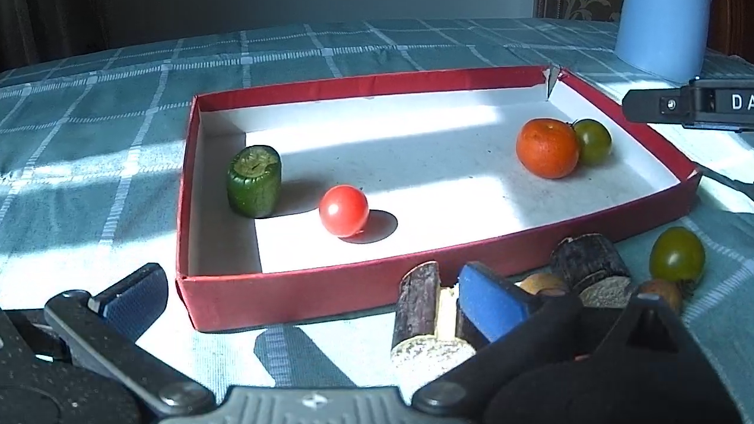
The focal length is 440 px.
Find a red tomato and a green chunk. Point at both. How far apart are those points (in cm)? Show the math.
Red tomato: pixel (344, 207), depth ≈ 22.2 cm
Green chunk: pixel (254, 175), depth ≈ 23.8 cm
Offset in the image plane ≈ 5.0 cm
Depth offset = 23.8 - 22.2 = 1.6 cm
Total distance = √(offset in the image plane² + depth offset²) = √(5.0² + 1.6²) = 5.2 cm
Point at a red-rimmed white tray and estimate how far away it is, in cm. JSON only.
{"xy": [426, 143], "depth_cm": 31.4}
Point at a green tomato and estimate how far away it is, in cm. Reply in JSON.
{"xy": [594, 140], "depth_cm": 26.9}
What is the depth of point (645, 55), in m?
0.486
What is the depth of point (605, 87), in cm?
41.6
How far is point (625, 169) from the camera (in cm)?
27.6
